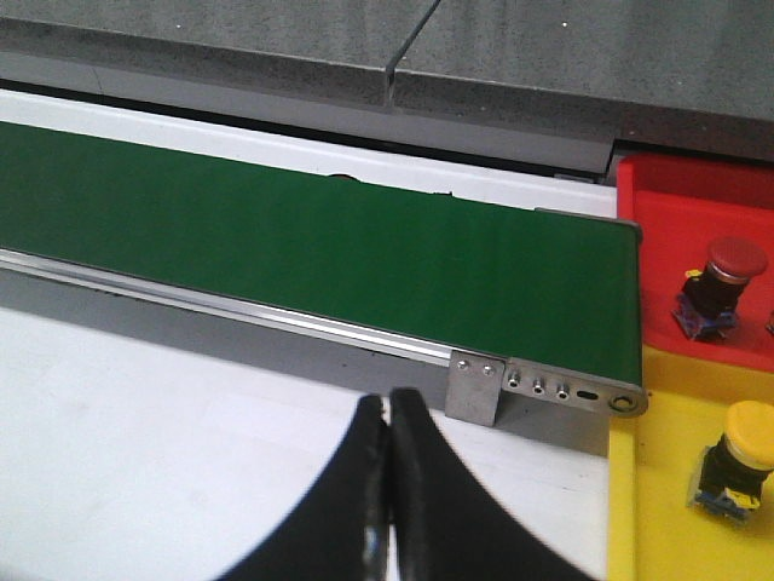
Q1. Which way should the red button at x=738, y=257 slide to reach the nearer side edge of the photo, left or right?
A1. right

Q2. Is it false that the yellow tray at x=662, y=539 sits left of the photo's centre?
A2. yes

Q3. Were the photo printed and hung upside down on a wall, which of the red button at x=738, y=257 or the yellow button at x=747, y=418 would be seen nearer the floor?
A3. the red button

